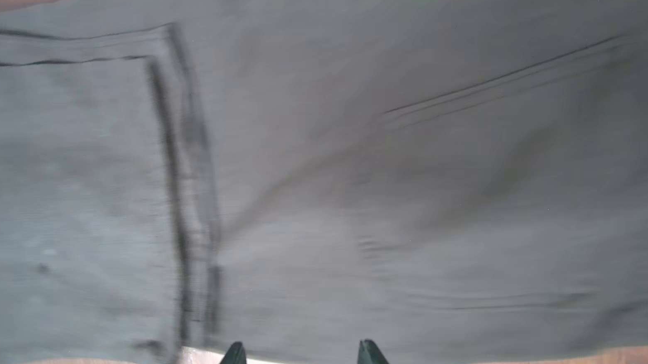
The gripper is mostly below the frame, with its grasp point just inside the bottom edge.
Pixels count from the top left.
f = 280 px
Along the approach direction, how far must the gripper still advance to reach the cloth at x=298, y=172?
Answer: 120 mm
